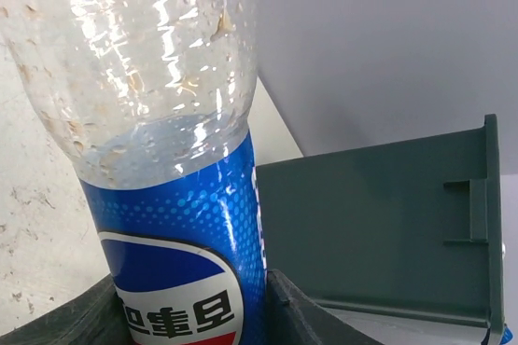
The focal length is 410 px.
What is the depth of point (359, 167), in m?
0.563
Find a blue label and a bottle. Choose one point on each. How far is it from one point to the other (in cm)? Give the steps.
Blue label: pixel (178, 227), depth: about 9.9 cm
Bottle: pixel (137, 67), depth: about 8.9 cm
Offset in the image plane: about 3.6 cm
Depth offset = 9.9 - 8.9 = 1.0 cm
Straight-line distance = sqrt(offset in the image plane^2 + depth offset^2) = sqrt(3.6^2 + 1.0^2) = 3.7 cm
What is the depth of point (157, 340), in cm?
11.3
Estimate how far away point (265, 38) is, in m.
0.639
